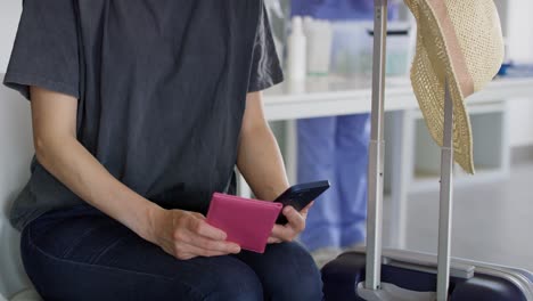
Estimate the camera's range to pixel (319, 218). [meters] Reply in plain English.

The depth of pixel (319, 218) is 4.00 meters.

Taking the black smartphone at pixel (300, 196) as the reference, how far behind it is the plastic bottle at pixel (296, 51) in depth in meters? Reply in plain English.

The range offset of the plastic bottle at pixel (296, 51) beyond the black smartphone at pixel (300, 196) is 1.36 meters.

Out of the pink passport cover and pixel (251, 164), which is closer in? Reply in plain English.

Weighing the pink passport cover against pixel (251, 164) for camera distance, the nearer is the pink passport cover.

How far is it from the plastic bottle at pixel (296, 51) over to the pink passport cover at pixel (244, 219) in meters? Reply in plain English.

The Euclidean distance from the plastic bottle at pixel (296, 51) to the pink passport cover at pixel (244, 219) measures 1.48 meters.

Of pixel (324, 96) and pixel (99, 53), which is a longer way from the camera? Reply in plain English.

Of pixel (324, 96) and pixel (99, 53), the one with the larger depth is pixel (324, 96).

